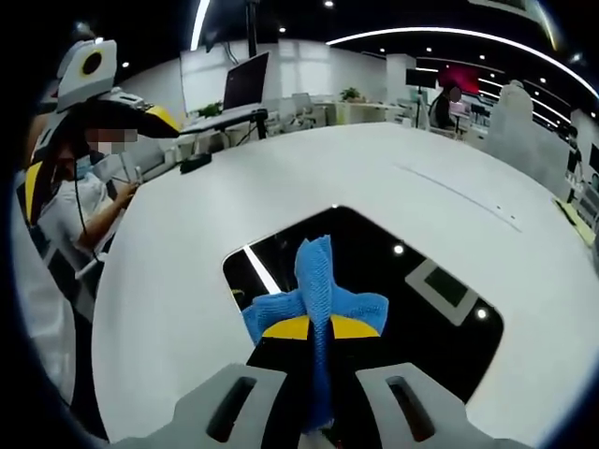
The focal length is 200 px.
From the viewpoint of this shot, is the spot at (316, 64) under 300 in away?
yes
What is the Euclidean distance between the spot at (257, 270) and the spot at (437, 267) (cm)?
I get 16.5 cm.
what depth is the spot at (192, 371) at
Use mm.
Estimated at 95 mm.
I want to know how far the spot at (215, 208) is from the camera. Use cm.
The camera is 27.3 cm from the spot at (215, 208).
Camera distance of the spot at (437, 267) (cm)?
I'd estimate 15.4 cm.
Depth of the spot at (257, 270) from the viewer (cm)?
It's about 16.9 cm away.
